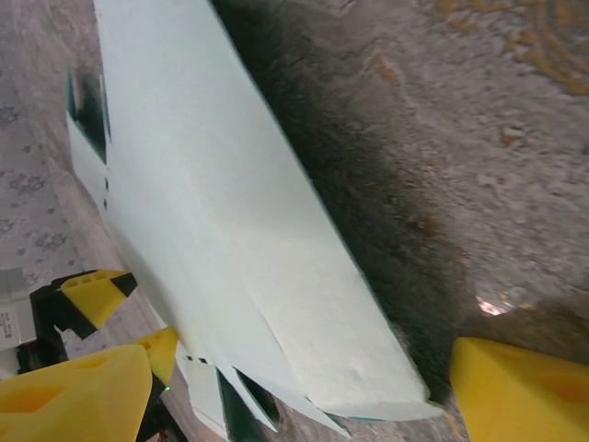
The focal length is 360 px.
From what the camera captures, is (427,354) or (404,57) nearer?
(404,57)

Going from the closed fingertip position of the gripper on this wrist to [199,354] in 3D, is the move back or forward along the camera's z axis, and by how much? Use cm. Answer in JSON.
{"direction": "forward", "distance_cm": 16.4}

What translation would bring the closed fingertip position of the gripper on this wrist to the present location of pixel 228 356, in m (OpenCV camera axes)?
(-0.039, 0.042, 0.111)

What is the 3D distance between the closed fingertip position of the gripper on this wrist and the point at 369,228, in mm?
40

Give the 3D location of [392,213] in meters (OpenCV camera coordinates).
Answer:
(0.026, -0.002, 0.096)

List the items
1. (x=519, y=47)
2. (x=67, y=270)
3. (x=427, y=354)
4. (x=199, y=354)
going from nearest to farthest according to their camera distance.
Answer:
(x=519, y=47) < (x=427, y=354) < (x=199, y=354) < (x=67, y=270)

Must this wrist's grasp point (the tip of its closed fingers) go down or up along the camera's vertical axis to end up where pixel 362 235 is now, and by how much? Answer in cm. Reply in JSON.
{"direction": "up", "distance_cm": 3.1}

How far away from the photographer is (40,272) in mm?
659

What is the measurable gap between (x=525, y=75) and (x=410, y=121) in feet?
0.080

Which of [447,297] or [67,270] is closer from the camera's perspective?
[447,297]

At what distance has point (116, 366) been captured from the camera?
0.258 ft

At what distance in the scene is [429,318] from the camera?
0.099 meters

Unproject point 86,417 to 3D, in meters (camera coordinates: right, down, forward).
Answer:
(-0.040, 0.037, 0.068)

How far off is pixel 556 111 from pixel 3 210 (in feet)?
2.447

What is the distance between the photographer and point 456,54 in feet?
0.231

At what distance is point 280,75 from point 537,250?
8.2cm

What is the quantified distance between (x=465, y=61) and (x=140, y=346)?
9.7 centimetres

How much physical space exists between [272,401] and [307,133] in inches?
6.40

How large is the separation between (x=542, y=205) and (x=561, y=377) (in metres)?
0.034

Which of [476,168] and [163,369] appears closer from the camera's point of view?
[476,168]

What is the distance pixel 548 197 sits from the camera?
67 millimetres

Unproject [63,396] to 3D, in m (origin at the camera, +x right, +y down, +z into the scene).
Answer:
(-0.043, 0.033, 0.066)

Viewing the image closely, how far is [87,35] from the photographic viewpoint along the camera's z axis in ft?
0.726

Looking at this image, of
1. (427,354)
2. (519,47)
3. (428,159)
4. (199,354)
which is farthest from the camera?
(199,354)

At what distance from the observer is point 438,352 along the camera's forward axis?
10.1 centimetres

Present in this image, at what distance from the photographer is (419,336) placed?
104 mm

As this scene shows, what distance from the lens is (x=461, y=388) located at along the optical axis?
0.294ft
